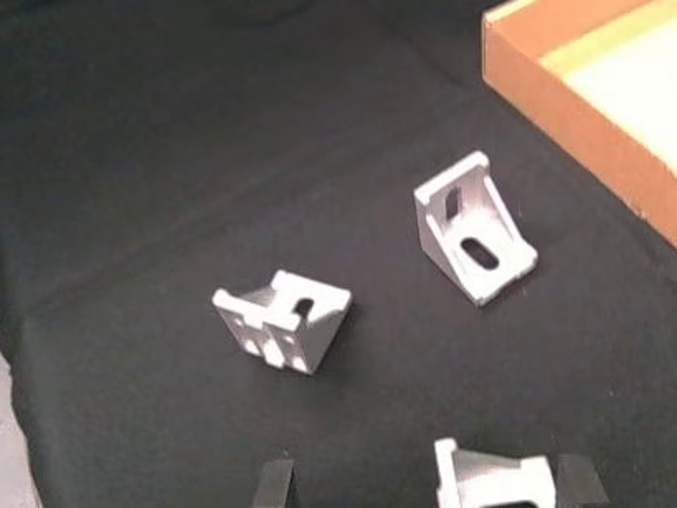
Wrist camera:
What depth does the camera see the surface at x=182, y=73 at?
39.3 centimeters.

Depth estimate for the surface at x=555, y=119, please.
31.0 centimeters.

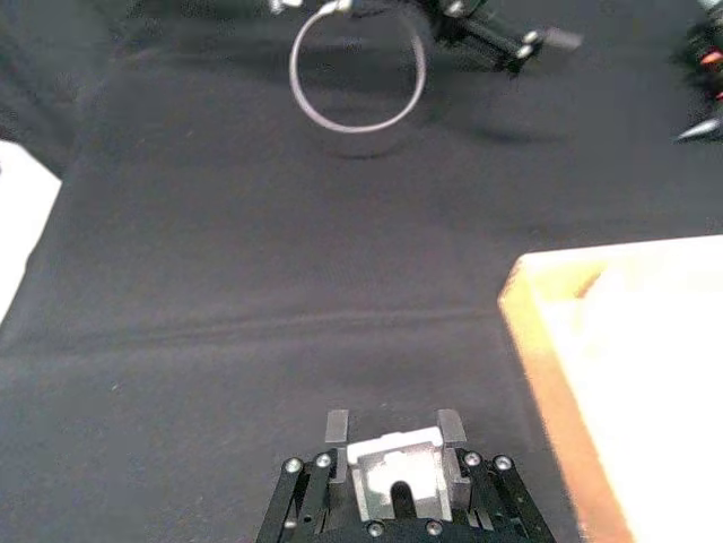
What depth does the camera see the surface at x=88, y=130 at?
31.8 centimeters.

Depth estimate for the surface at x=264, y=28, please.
40.0 centimeters.

